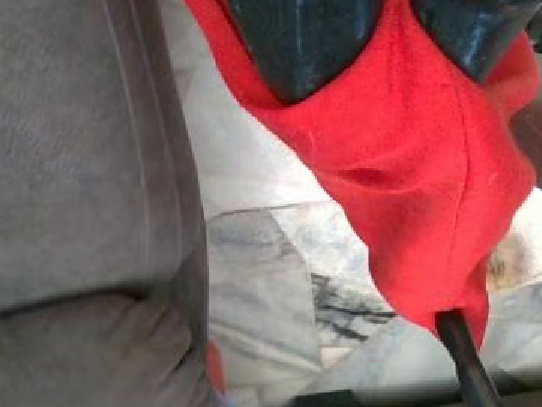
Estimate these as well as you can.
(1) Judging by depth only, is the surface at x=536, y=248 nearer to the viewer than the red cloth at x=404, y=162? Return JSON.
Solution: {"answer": false}
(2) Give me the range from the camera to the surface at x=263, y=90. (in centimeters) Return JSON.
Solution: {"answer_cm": 7.4}
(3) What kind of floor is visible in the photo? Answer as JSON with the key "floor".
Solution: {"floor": "stone or marble-look tiles"}
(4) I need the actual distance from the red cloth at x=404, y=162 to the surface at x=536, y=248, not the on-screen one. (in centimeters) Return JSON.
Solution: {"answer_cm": 109.4}
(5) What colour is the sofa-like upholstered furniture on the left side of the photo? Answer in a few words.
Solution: Grey
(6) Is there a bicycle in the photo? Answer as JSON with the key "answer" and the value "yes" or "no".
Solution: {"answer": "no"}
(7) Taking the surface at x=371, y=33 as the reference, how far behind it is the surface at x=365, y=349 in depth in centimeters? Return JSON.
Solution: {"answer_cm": 112.4}
